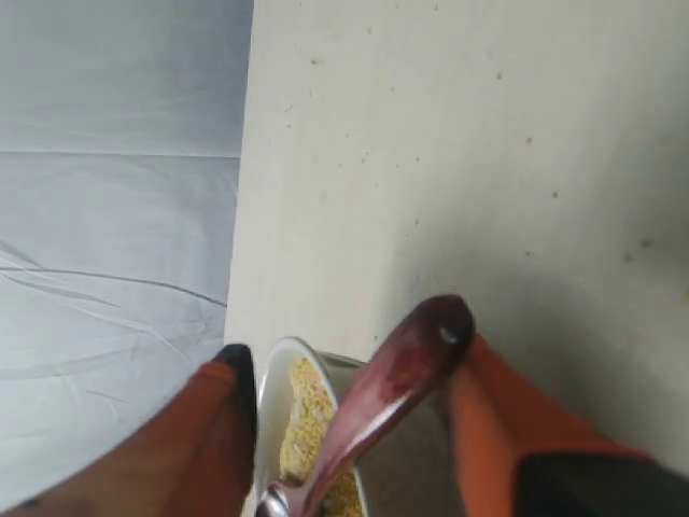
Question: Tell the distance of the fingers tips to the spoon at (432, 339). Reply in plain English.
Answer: The distance separating the spoon at (432, 339) from the fingertips is 2.9 cm.

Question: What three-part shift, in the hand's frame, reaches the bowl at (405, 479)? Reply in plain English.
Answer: Your fingertips get to the bowl at (405, 479) if you move the hand 1.5 cm right, 3.9 cm down and 1.2 cm forward.

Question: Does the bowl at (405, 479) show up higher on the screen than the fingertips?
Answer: No.

